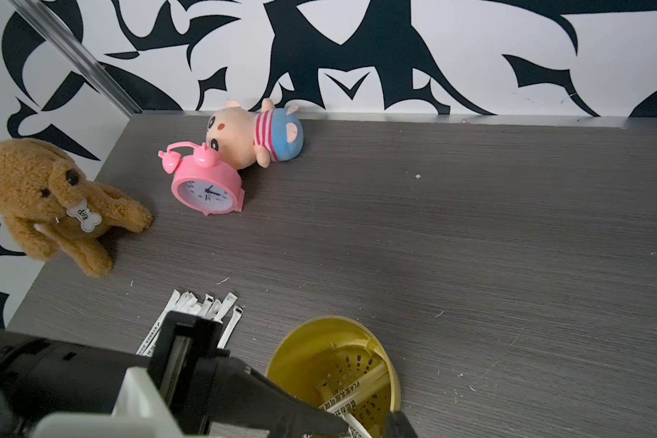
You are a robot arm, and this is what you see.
(1) Should the operator aim the camera further left or right to frame the pink alarm clock in the middle?
Options: left | right
Solution: left
(2) To separate the brown teddy bear from the yellow cup by inserting the gripper between them, on which side of the brown teddy bear does it enter in the image, left or right?
Options: left | right
Solution: right
(3) If this picture were rotated 90 degrees clockwise, which of the pink alarm clock or the yellow cup would be further left?
Options: the pink alarm clock | the yellow cup
Solution: the yellow cup
(4) To crop away whatever lies beyond the striped plush doll, on the side opposite the brown teddy bear, which edge of the image would you trim, right or left?
Options: left | right
Solution: right
(5) If the yellow cup is going to bump into the pink alarm clock by moving sideways, it has to move which way in the picture, right or left?
Options: right | left
Solution: left
